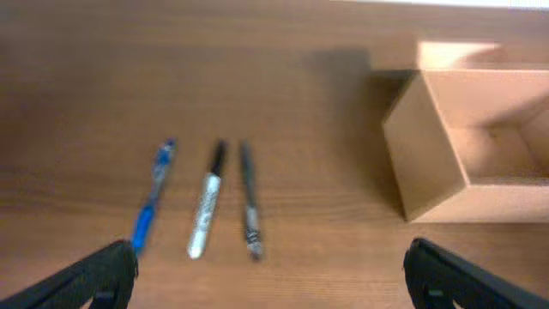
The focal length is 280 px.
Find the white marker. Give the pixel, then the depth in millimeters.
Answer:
(206, 206), 291 millimeters

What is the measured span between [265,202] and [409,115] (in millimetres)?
187

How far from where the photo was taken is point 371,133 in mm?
360

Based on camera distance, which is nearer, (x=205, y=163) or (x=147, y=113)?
(x=205, y=163)

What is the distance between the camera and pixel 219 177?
0.311 meters

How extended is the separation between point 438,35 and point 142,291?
0.559m

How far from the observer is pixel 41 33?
42.5 centimetres

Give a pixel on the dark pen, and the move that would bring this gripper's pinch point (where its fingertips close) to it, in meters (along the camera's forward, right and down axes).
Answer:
(249, 202), offset (0.208, -0.027, 0.017)

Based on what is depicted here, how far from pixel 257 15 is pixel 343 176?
12.43 inches

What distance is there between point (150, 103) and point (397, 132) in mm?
317

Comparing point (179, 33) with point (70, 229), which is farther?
point (179, 33)

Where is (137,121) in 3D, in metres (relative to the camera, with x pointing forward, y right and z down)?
(0.352, -0.174, -0.043)

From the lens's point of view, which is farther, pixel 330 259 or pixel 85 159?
pixel 85 159

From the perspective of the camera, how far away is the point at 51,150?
12.85 inches

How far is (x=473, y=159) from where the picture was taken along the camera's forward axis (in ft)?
1.143

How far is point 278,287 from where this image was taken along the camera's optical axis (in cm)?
26.7

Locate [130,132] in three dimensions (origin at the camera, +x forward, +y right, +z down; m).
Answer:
(0.344, -0.179, -0.028)

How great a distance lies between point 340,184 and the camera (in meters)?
0.323

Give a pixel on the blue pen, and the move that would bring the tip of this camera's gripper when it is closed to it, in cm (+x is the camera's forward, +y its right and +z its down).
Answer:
[153, 199], offset (20.4, -12.9, 1.4)

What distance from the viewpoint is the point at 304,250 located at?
11.24 inches
